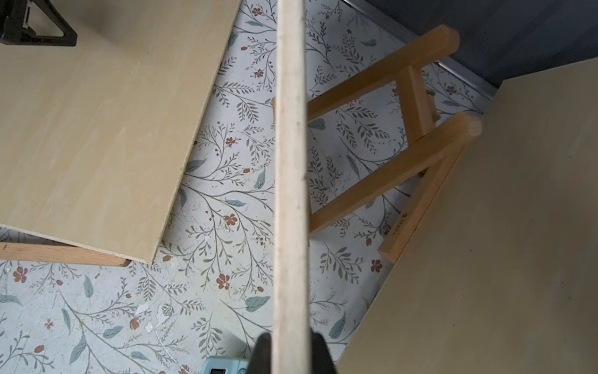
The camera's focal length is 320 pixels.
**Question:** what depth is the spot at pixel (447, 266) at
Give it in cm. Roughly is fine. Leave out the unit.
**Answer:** 35

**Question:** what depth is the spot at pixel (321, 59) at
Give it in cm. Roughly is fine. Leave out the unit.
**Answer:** 50

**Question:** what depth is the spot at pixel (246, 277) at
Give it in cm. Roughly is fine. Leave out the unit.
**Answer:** 42

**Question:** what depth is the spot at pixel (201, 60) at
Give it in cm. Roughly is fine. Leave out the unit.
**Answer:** 45

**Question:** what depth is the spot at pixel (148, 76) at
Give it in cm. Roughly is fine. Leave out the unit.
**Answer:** 43

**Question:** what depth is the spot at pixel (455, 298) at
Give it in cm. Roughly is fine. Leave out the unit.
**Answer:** 32

